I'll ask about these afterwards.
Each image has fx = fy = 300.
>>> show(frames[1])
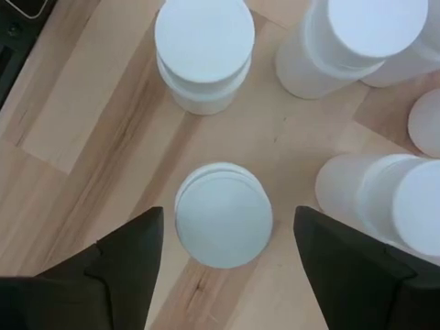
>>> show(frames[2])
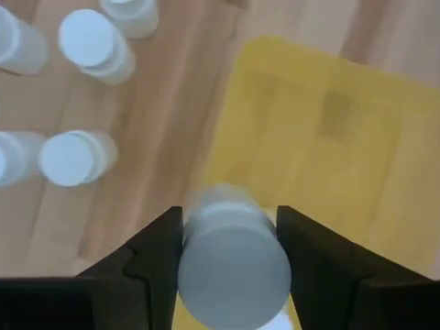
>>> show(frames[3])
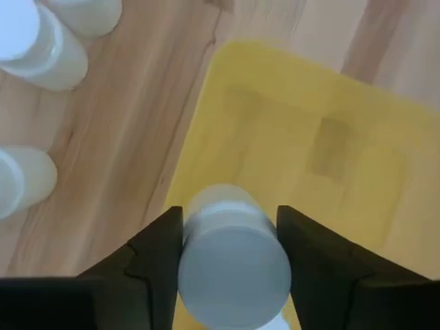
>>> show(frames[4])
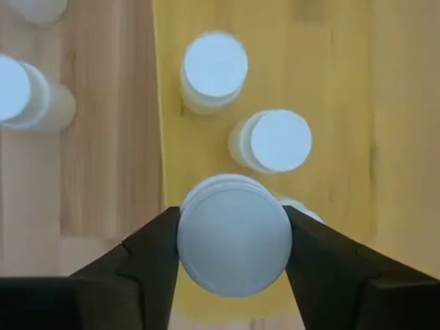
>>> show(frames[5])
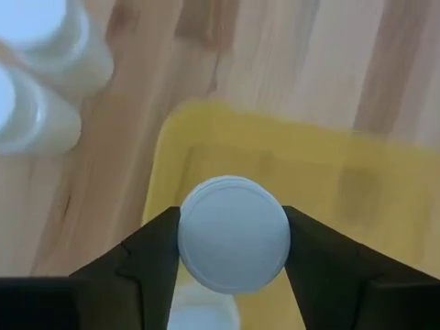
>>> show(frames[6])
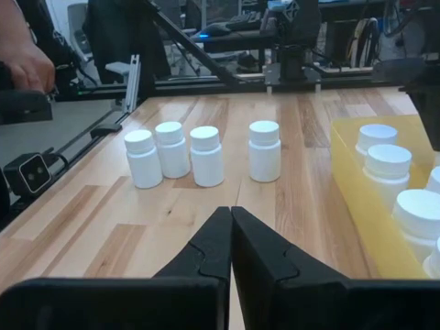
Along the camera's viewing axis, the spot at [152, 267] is 278 millimetres out.
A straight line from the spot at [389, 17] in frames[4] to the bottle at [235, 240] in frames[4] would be 259 millimetres long.
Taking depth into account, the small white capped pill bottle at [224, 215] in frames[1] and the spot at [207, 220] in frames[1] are 6 millimetres apart.
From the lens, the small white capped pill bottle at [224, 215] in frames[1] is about 107 millimetres away.
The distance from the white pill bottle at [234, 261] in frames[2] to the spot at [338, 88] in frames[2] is 242 millimetres.
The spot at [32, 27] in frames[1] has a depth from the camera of 164 millimetres.
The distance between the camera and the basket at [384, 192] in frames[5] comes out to 206 millimetres.
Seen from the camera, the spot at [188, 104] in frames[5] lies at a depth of 197 millimetres.
